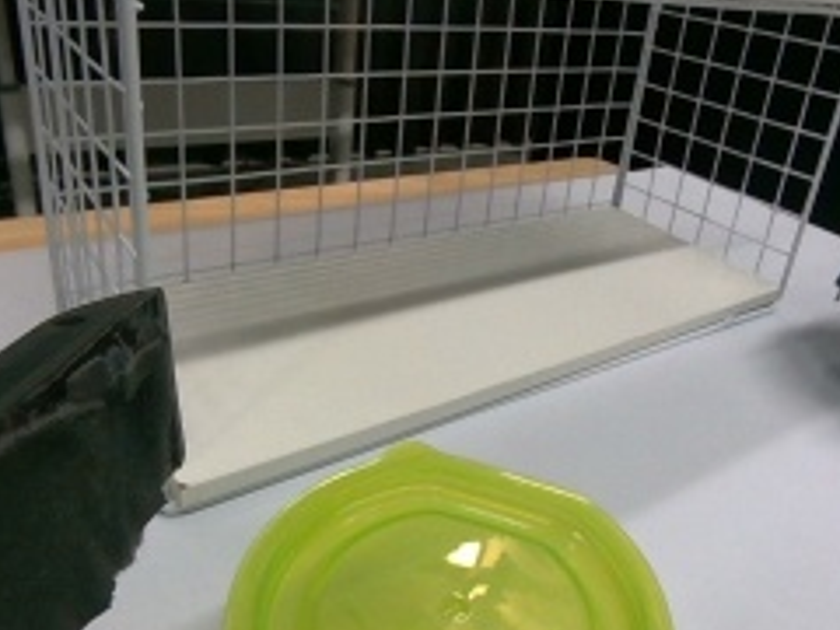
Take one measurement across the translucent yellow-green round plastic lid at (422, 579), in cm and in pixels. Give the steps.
Actual size ≈ 10.5 cm
Endpoints: (236, 579), (656, 579)
Size in the image = 656 - 236 = 420 px
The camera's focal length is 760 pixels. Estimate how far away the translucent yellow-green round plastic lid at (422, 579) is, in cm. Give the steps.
Depth = focal length × actual size / size in the image = 760 × 10.5 / 420 = 19.0 cm
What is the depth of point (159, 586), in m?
0.247
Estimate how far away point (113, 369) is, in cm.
7.7
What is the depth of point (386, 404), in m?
0.332
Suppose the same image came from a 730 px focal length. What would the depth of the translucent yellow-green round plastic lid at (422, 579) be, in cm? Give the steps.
Depth = focal length × actual size / size in the image = 730 × 10.5 / 420 = 18.2 cm
